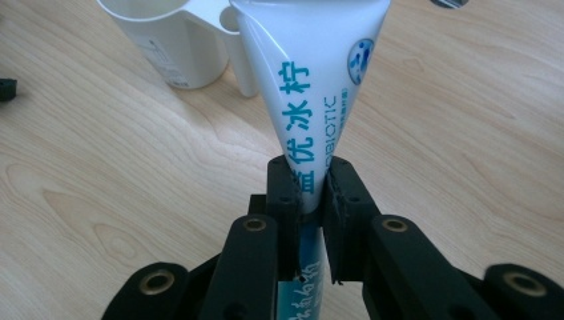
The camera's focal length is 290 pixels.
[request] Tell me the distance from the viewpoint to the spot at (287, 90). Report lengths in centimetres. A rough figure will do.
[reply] 7 cm
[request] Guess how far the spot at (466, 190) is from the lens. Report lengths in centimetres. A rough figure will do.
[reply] 25 cm
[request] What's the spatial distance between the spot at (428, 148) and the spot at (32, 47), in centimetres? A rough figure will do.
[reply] 39 cm
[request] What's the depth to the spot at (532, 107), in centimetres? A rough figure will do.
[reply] 27 cm
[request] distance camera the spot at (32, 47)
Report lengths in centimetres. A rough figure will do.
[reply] 28 cm
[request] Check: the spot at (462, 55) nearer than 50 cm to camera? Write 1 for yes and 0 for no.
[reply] 1
